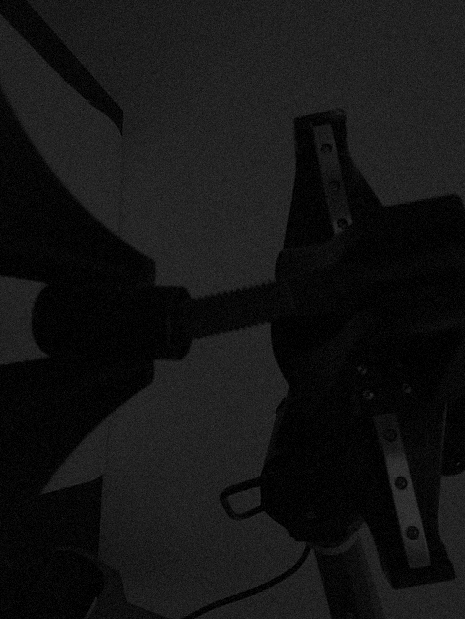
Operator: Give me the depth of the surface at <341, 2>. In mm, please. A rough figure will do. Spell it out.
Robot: Seven hundred thirty-one millimetres.
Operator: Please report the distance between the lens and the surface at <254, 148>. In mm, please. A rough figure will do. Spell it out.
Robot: Seven hundred forty-eight millimetres.
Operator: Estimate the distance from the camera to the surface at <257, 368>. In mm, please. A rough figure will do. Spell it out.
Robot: Seven hundred four millimetres.
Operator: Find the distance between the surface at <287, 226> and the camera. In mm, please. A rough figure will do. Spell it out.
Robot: One hundred eighty-one millimetres.
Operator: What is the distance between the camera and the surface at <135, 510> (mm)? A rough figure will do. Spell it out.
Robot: Seven hundred thirty-three millimetres.
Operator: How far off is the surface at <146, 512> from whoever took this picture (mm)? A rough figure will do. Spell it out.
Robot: Seven hundred twenty-seven millimetres.
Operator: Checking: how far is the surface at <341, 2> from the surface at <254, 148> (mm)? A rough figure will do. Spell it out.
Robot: Two hundred fifty-two millimetres.
